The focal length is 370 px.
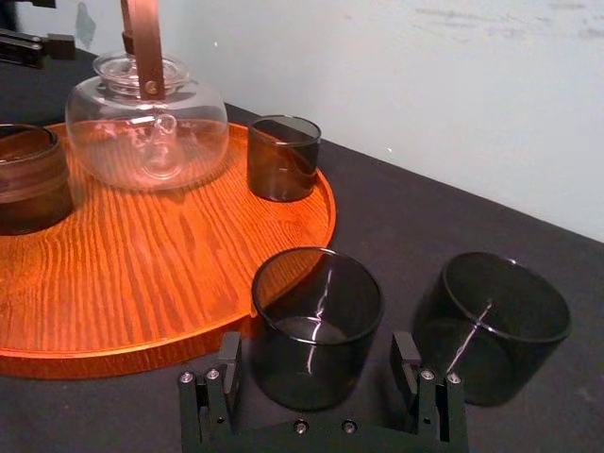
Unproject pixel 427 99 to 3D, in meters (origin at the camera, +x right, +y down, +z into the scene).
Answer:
(0.133, -0.143, 0.397)

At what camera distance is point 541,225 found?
36.3 cm

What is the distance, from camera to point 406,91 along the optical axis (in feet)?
1.333

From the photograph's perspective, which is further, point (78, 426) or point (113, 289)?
point (113, 289)

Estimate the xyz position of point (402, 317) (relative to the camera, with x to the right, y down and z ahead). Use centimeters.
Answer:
(6.6, 5.7, 24.8)

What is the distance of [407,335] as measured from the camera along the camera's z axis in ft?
0.564

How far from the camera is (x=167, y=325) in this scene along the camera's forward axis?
0.221 metres

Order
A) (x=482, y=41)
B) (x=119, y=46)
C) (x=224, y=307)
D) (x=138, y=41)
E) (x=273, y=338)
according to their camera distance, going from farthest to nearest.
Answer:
1. (x=119, y=46)
2. (x=482, y=41)
3. (x=138, y=41)
4. (x=224, y=307)
5. (x=273, y=338)

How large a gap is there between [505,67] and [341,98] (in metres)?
0.182

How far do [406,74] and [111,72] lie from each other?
0.945 ft

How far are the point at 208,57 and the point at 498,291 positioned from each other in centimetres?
51.6

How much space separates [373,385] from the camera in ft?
0.675

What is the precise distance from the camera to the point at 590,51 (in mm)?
307

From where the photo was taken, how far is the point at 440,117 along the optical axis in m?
0.398

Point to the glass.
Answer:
(315, 316)

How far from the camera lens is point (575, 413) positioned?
20.3 cm

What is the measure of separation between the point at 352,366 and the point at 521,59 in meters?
0.324

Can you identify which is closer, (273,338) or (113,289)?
(273,338)
